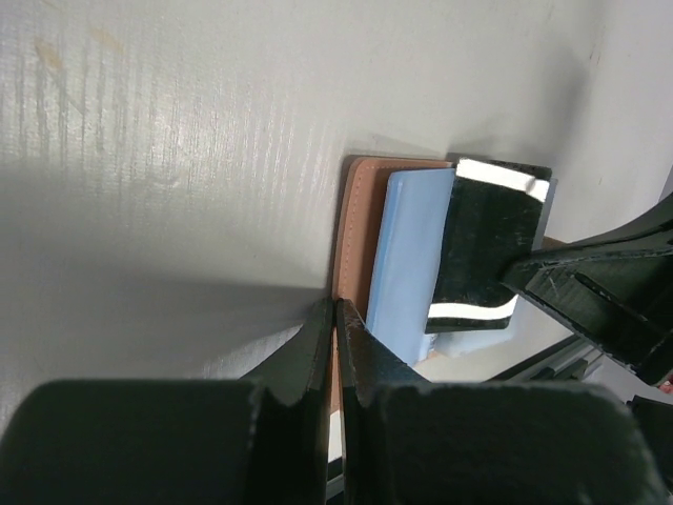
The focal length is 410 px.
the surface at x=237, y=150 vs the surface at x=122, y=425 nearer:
surface at x=122, y=425
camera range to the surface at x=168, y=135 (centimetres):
9
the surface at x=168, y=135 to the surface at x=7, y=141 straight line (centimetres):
3
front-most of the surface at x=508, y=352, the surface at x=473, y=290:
surface at x=473, y=290
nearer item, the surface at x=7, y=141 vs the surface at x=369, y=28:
surface at x=7, y=141
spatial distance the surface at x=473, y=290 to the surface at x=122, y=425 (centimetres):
19
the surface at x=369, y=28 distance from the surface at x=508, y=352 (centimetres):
28
